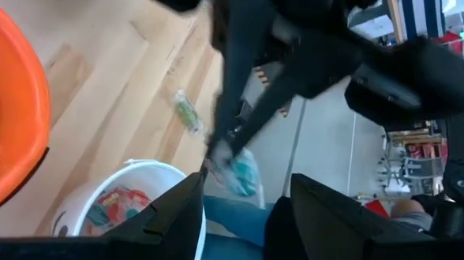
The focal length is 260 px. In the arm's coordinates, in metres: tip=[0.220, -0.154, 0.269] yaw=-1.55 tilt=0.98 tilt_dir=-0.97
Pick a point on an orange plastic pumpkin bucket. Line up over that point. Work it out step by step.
Orange plastic pumpkin bucket: pixel (9, 76)
Going straight down, the gripper lands at: (41, 177)
Offset right in the picture ≈ -0.052 m
Offset up in the picture ≈ 0.075 m
Picture right, in the arm's axes = (cos(yaw), sin(yaw)) = (cos(-1.55), sin(-1.55)) = (0.021, -1.000)
Picture up, in the arm's axes = (-sin(yaw), cos(yaw)) = (1.000, 0.021)
Move = offset right × picture right + offset up × picture up = -0.052 × (0.021, -1.000) + 0.075 × (1.000, 0.021) = (0.074, 0.054) m
Target = tip + move = (0.220, -0.154) + (0.074, 0.054) = (0.294, -0.100) m
Length of the move = √(0.074² + 0.054²) = 0.092 m
Lined up already (within 0.02 m)? 0.092 ≥ 0.02, so no
